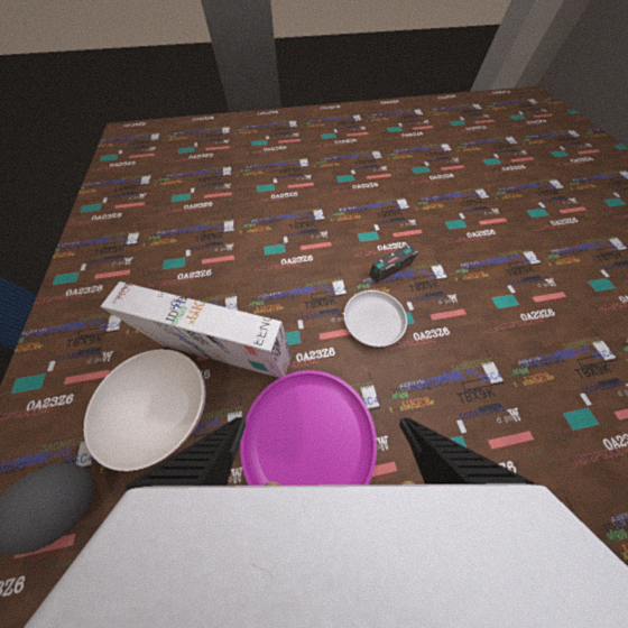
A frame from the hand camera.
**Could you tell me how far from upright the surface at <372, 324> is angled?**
90°

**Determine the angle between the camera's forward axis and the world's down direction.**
27°

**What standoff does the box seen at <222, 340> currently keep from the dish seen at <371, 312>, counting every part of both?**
9 cm

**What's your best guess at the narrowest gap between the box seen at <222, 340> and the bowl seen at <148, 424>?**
1 cm

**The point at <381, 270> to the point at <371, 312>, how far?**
6 cm

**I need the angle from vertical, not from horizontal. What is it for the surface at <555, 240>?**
90°

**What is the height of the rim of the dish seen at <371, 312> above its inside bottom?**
1 cm

